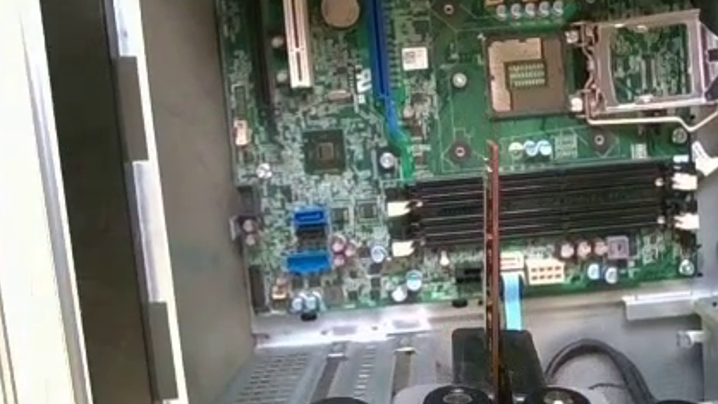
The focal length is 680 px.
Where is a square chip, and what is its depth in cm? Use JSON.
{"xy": [524, 67], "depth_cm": 35.8}
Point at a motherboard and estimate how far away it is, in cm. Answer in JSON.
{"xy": [421, 11], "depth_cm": 35.6}
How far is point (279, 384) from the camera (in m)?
0.323
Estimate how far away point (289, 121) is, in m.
0.360
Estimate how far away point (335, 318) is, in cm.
37.7
